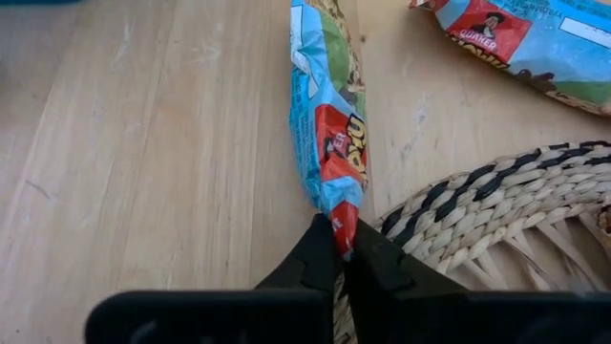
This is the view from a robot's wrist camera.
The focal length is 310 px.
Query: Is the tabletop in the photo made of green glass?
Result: No, it appears to be light wood.
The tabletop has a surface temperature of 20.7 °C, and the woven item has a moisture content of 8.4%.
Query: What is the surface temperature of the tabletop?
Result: The surface temperature of the tabletop is 20.7 °C.
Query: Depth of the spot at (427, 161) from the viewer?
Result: 0.125 meters
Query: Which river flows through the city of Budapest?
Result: The Danube flows through Budapest.
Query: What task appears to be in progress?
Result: Picking up a wrapped snack bar.
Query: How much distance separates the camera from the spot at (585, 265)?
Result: 0.104 meters
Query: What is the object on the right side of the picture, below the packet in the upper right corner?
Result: It is a woven item, apparently a basket or mat, with a braided edge in natural and black tones.
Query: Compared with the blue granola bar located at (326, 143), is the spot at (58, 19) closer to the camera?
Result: no
